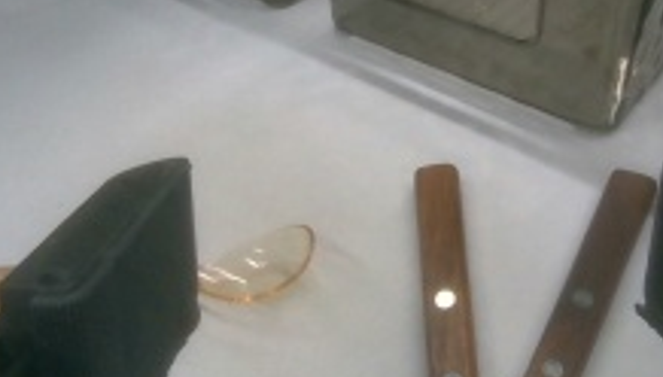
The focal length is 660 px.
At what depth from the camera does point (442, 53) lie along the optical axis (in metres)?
0.289

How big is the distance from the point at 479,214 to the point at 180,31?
0.197 metres

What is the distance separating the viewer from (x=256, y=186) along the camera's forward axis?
26.2 cm

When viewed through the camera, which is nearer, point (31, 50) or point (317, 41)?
point (317, 41)

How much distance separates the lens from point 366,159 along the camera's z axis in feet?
0.871

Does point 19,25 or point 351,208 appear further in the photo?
point 19,25

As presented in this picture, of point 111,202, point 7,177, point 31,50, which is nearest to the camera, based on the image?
point 111,202

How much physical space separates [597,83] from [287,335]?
146 mm

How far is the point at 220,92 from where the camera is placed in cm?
30.8

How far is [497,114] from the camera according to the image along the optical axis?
0.905ft

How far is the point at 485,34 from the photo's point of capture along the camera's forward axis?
0.265m

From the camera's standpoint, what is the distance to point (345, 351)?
20.7 centimetres

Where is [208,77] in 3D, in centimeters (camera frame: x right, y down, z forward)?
(-5.9, -5.4, 31.9)

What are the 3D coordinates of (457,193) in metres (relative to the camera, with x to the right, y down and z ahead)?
(0.045, 0.001, 0.235)

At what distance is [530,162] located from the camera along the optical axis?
0.834 feet

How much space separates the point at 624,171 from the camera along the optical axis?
0.230m

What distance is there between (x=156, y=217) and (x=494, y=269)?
6.30 inches

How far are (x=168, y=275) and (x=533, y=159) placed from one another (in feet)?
0.644

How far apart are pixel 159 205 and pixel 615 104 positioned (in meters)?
0.213

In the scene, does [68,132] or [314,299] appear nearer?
[314,299]

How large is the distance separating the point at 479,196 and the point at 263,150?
0.298 feet

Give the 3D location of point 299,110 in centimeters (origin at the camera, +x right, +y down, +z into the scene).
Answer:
(-1.4, -3.5, 29.2)

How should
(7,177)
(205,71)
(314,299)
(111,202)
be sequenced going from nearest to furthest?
(111,202) → (314,299) → (7,177) → (205,71)
